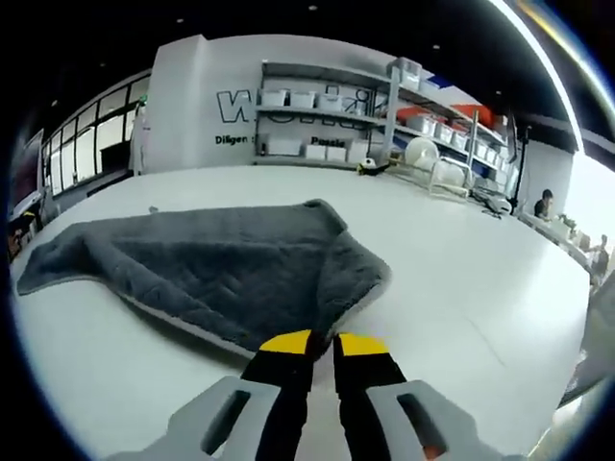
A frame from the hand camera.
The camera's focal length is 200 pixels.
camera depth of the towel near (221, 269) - 187 mm
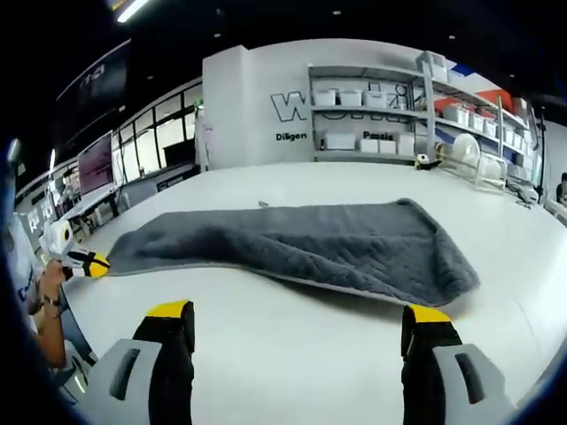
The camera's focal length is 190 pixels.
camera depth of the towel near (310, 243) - 275 mm
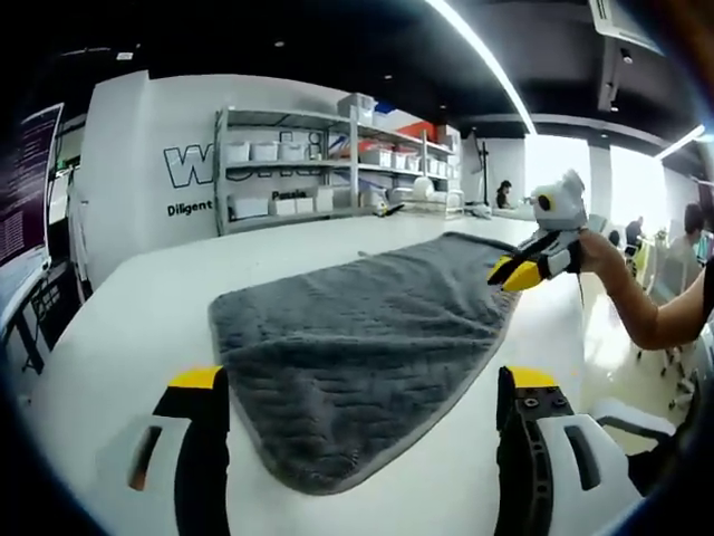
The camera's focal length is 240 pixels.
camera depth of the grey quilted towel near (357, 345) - 211 mm
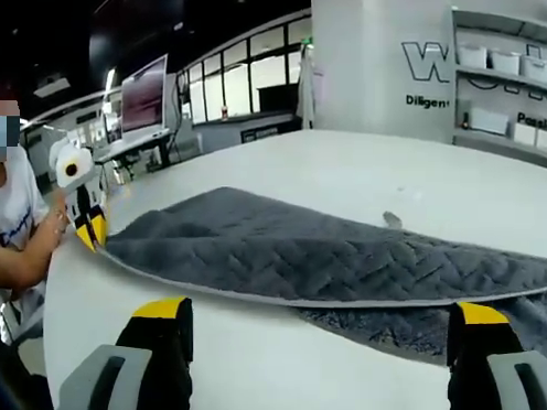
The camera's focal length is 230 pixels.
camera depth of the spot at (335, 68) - 2302 mm
